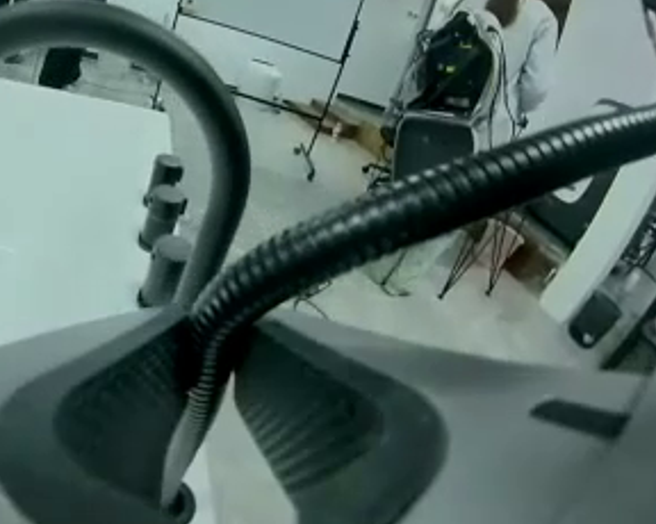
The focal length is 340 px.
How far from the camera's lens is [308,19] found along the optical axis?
184.9 centimetres

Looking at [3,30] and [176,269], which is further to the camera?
[176,269]

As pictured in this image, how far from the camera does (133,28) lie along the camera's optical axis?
0.11 m

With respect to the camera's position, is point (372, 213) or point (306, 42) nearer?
point (372, 213)

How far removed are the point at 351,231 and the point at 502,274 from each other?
2.49 metres

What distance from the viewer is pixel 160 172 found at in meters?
0.43

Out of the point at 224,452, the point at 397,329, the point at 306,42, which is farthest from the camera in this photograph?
the point at 306,42

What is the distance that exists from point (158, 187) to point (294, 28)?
2035mm

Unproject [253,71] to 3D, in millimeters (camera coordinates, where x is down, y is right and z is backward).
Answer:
(-2026, -718, -3268)

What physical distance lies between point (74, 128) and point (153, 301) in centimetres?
55.6

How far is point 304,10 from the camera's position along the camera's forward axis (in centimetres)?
180.4

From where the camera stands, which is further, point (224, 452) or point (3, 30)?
point (224, 452)

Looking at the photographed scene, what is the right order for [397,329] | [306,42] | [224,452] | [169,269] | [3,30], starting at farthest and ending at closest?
[306,42]
[397,329]
[224,452]
[169,269]
[3,30]

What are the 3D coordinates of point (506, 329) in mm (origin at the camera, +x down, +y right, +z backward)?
(360, 881, -1807)

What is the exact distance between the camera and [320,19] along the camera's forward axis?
1.87 metres

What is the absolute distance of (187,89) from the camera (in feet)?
0.46

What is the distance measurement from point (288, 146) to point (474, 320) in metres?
1.80

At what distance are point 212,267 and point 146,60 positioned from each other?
0.453ft

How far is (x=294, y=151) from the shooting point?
2.65 m

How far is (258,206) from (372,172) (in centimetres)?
153.9

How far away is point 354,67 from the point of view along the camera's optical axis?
3977 millimetres

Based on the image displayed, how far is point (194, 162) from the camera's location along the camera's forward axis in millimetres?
1802

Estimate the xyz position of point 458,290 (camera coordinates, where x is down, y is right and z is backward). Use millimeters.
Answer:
(164, 677, -1918)
